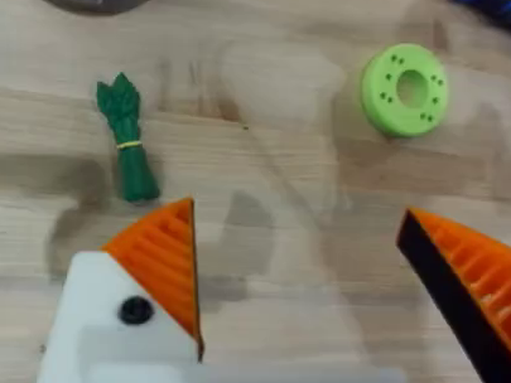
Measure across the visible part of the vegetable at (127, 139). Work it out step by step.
Real size ≈ 9.7 cm
Edge pixels: (113, 80), (143, 201)
Size in pixels = √((143 - 113)² + (201 - 80)²) = 125 px
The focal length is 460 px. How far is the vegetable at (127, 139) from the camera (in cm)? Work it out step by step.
Distance = focal length × real size / size in pixels = 460 × 9.7 / 125 = 35.7 cm
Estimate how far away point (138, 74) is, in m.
0.39
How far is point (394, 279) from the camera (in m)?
0.46
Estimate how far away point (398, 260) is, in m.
0.46
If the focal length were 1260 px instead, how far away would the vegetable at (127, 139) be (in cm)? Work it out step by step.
Distance = focal length × real size / size in pixels = 1260 × 9.7 / 125 = 97.8 cm
